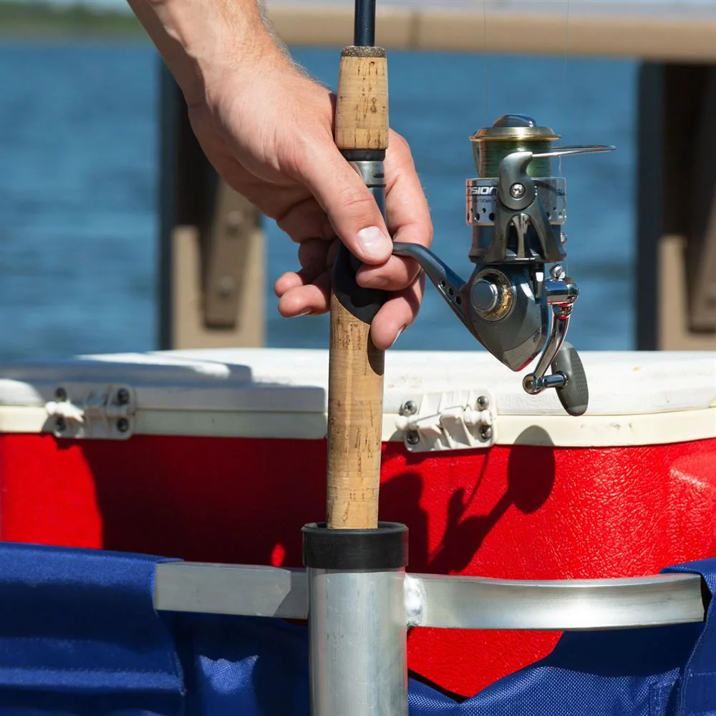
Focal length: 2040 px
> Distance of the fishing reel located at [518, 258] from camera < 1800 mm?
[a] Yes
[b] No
a
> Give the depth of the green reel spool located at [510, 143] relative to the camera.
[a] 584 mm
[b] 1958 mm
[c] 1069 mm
c
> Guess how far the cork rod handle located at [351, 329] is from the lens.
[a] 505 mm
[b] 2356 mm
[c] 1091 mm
c
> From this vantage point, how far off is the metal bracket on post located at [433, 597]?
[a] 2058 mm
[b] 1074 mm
b
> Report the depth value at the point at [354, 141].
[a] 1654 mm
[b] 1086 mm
b
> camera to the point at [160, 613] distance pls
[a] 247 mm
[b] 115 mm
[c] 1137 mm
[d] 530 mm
c
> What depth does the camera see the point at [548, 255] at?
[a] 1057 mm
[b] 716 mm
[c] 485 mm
a
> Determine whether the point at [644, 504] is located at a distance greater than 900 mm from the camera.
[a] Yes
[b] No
a
